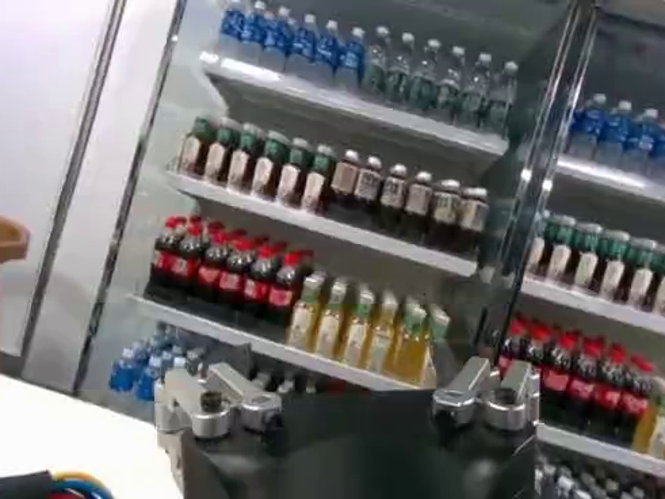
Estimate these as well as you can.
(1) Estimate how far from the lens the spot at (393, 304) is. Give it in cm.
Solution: Maybe 120.6 cm.
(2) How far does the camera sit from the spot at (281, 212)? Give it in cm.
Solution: About 121.7 cm from the camera.
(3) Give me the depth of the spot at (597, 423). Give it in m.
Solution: About 1.186 m from the camera.
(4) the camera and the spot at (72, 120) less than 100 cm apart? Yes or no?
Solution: no
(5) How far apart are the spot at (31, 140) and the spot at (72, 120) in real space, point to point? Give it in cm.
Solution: Looks like 19.9 cm.
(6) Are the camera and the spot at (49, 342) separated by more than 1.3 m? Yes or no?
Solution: yes
